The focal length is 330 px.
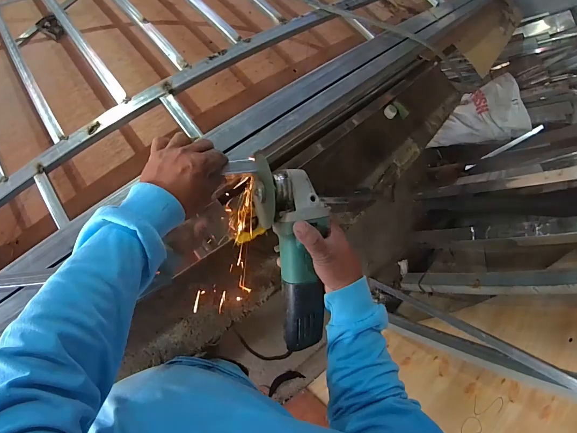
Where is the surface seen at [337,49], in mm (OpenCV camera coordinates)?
(139, -389, 719)

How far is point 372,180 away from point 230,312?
1.389 feet

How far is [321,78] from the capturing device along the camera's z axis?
0.551 meters

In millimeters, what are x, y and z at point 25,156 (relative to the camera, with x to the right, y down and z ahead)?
(-456, -105, 439)

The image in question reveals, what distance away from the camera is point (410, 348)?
3.951 ft

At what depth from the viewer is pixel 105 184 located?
50.2cm

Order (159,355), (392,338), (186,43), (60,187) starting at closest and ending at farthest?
(60,187), (159,355), (186,43), (392,338)

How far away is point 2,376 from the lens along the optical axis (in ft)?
0.536

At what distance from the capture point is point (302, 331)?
1.515 feet

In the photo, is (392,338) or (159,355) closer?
(159,355)

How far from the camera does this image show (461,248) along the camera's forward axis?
1411mm

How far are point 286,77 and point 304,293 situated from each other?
0.444m

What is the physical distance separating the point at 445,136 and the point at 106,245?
1.757m

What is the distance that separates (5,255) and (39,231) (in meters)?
0.078

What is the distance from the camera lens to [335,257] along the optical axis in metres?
0.430

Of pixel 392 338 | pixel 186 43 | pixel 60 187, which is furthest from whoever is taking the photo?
pixel 392 338

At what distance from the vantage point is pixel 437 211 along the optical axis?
5.270 ft

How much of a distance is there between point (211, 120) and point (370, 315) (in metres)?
0.428

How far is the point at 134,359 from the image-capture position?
516 mm

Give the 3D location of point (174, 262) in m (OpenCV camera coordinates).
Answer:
(-0.207, 0.087, 0.584)

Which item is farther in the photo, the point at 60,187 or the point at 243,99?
the point at 243,99

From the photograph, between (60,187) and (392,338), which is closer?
(60,187)

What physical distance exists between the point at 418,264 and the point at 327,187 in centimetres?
102.6
